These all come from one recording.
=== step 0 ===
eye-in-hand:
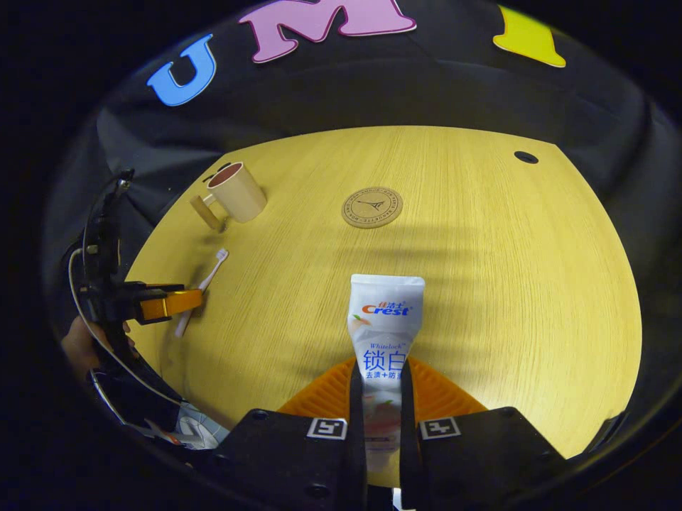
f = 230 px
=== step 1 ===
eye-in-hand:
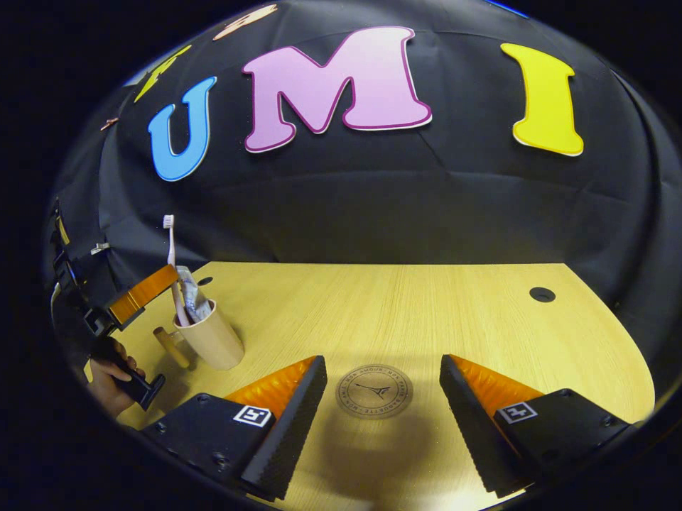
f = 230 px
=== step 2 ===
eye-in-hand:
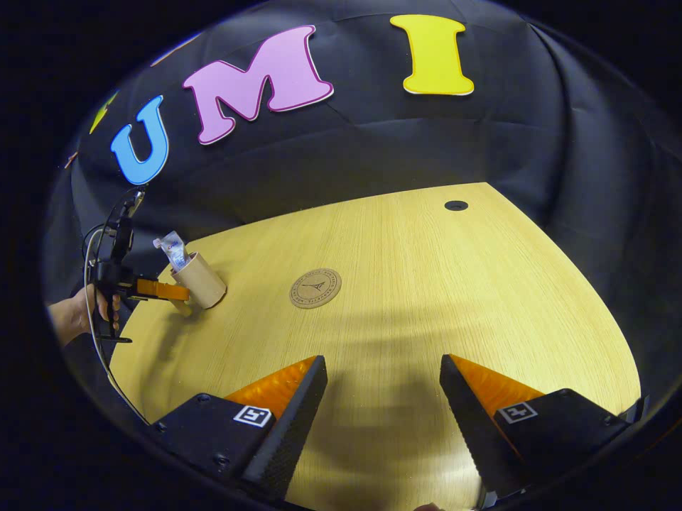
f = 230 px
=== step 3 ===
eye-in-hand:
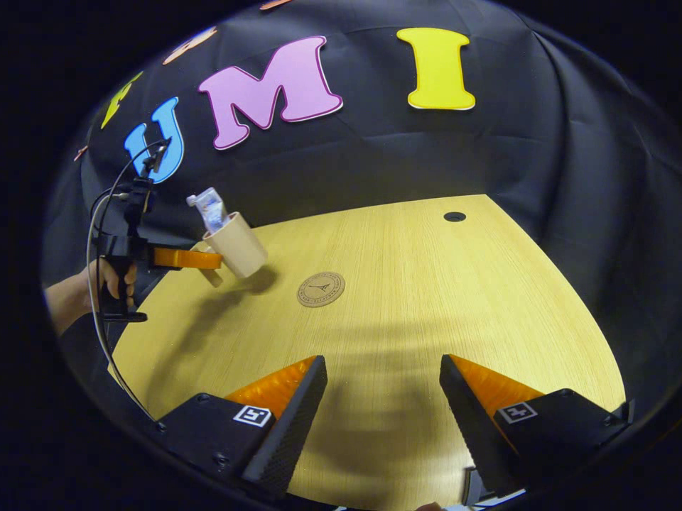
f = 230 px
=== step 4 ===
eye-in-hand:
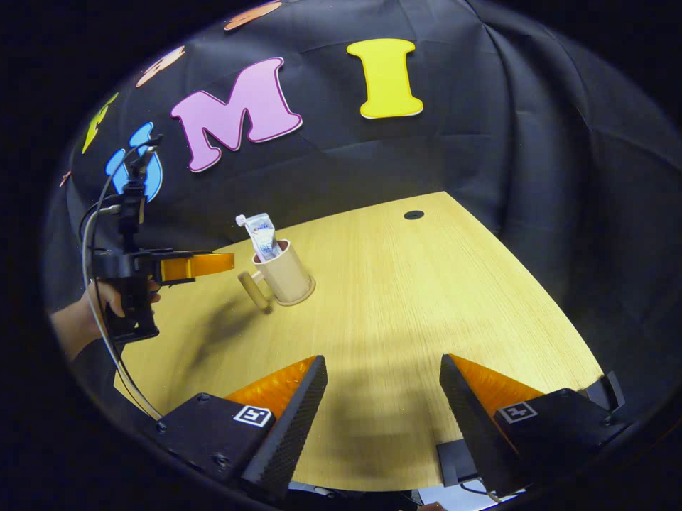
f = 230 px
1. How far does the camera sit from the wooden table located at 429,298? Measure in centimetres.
33.2
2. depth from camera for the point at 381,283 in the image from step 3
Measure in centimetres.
38.0
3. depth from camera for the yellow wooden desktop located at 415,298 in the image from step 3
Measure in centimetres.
32.7
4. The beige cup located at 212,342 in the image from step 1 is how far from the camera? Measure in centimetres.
26.5
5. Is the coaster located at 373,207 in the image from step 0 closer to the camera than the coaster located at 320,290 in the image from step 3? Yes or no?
Yes.
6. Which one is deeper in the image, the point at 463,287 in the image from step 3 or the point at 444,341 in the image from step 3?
point at 463,287 in the image from step 3
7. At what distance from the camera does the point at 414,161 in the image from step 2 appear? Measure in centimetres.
50.4
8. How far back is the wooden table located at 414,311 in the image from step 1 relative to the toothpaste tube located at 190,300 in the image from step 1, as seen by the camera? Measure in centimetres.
8.2
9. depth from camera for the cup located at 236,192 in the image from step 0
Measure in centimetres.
36.4
